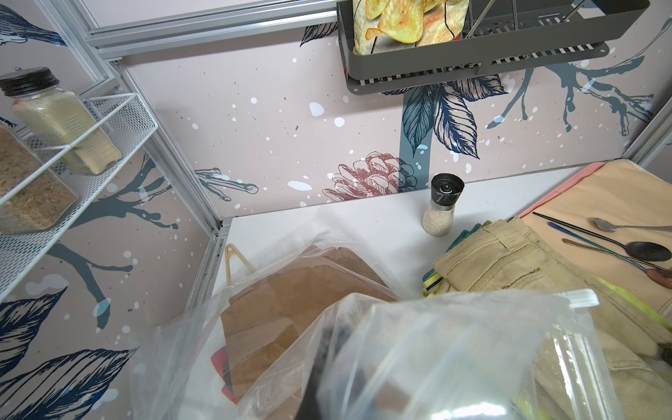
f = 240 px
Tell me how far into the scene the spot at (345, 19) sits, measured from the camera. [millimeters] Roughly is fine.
356 millimetres.
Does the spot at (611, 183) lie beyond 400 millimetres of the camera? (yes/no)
Yes.
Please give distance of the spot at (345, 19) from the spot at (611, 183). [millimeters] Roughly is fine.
740 millimetres.
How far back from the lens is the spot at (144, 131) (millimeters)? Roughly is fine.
366 millimetres.
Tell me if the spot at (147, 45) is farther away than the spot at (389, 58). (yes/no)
Yes.
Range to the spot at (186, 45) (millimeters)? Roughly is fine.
389 millimetres.
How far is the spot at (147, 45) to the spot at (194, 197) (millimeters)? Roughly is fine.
328 millimetres.
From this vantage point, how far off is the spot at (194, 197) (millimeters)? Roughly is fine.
613 millimetres.
